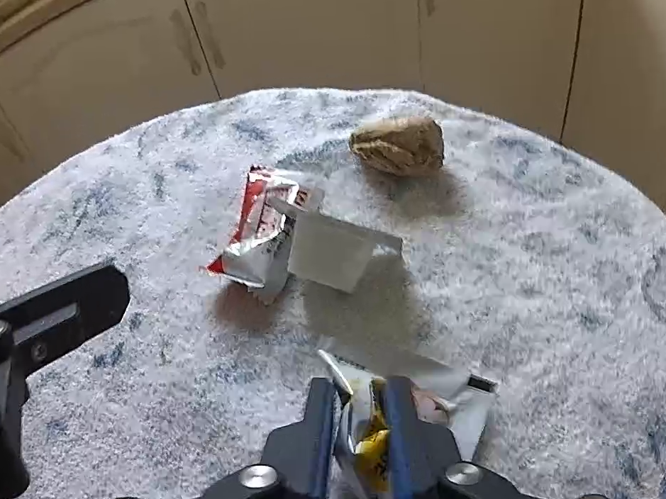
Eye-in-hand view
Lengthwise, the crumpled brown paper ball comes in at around 0.04 m.
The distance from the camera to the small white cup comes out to 0.16 m.
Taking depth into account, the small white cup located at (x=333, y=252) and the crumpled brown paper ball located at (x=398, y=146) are 0.06 m apart.
